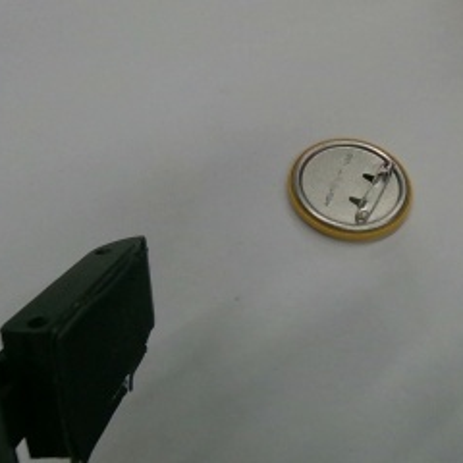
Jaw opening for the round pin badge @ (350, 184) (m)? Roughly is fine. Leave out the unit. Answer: 0.04
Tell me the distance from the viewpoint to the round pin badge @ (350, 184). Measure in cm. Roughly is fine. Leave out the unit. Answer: 15
